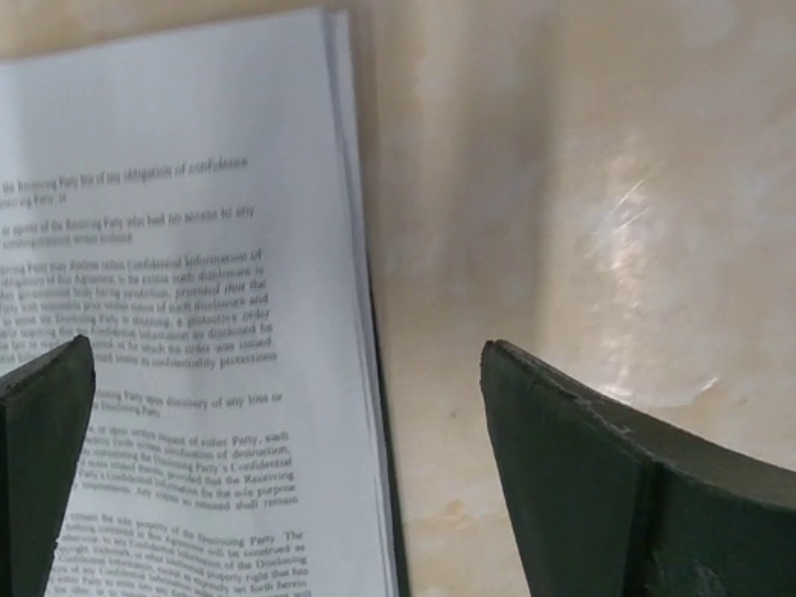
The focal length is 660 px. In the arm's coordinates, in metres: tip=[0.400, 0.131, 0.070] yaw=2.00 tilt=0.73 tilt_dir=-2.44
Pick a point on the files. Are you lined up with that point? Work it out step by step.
Files: at (114, 335)
Going straight down, the gripper lands at: (323, 309)
Error right in the picture ≈ -0.068 m
Error up in the picture ≈ -0.013 m
Picture right, in the arm's axes = (cos(yaw), sin(yaw)) = (cos(2.00), sin(2.00)) = (-0.416, 0.909)
Picture up, in the arm's axes = (-sin(yaw), cos(yaw)) = (-0.909, -0.416)
Move = error right * picture right + error up * picture up = -0.068 * (-0.416, 0.909) + (-0.013) * (-0.909, -0.416) = (0.040, -0.056) m
Goal = tip + move = (0.400, 0.131) + (0.040, -0.056) = (0.440, 0.075) m
Length of the move = sqrt(0.040^2 + (-0.056)^2) = 0.069 m
Lined up (within 0.02 m)? 0.069 >= 0.02, so no
